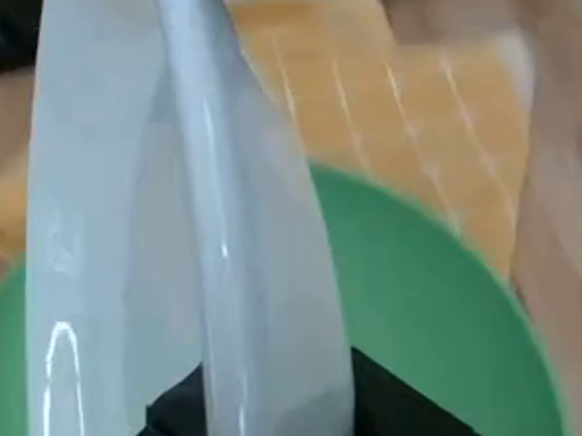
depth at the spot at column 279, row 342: 69 millimeters
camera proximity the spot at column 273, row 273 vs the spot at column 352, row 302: the spot at column 273, row 273
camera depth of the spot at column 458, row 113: 399 millimeters
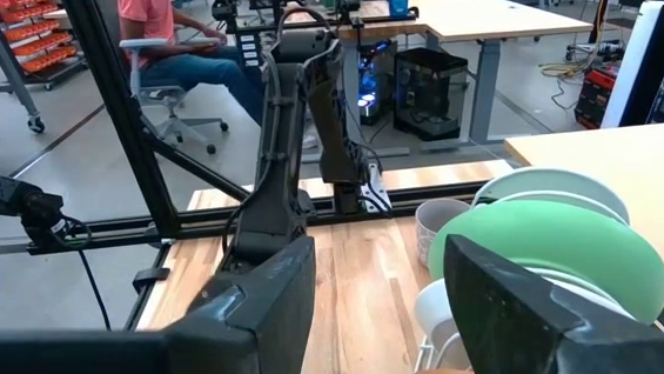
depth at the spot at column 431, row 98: 2504 millimeters
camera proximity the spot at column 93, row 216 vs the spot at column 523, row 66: the spot at column 93, row 216
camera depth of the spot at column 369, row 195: 786 millimeters
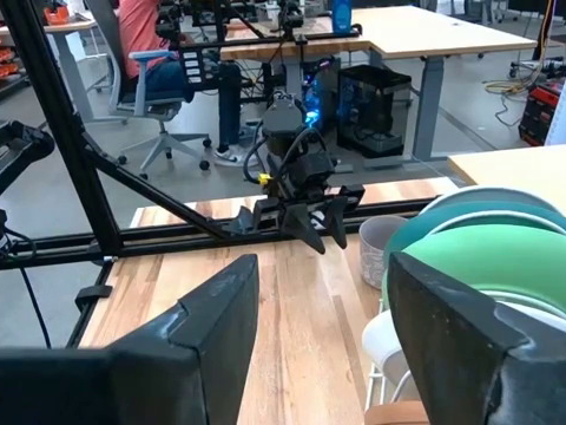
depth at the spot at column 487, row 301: 73 millimeters
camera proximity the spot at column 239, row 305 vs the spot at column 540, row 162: the spot at column 239, row 305
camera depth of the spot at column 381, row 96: 2382 millimeters
